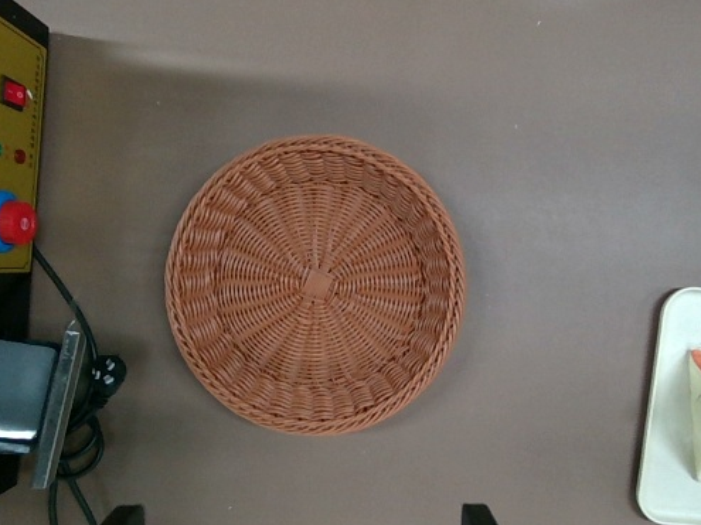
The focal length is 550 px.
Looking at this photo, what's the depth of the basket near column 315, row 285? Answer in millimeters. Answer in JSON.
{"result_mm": 574}
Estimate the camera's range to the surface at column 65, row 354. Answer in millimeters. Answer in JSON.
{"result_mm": 519}
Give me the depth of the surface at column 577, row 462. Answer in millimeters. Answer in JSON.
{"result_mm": 582}
